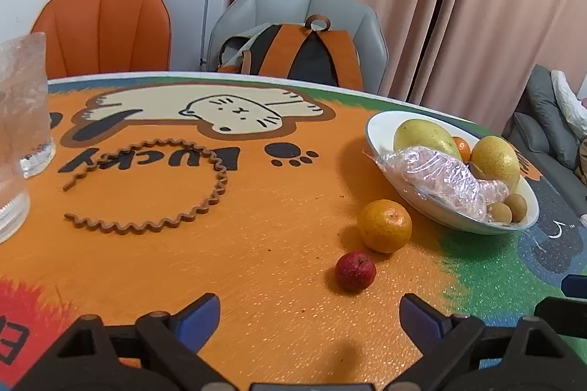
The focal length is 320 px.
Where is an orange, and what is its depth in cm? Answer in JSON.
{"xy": [384, 223], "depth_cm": 21.4}
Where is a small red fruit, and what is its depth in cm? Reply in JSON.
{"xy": [356, 271], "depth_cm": 19.4}
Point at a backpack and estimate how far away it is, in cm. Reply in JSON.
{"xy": [292, 51], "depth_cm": 67.6}
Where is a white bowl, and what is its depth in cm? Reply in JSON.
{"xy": [382, 126], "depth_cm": 32.8}
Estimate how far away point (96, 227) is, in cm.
19.4
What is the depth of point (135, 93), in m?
0.367
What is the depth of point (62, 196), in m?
0.207
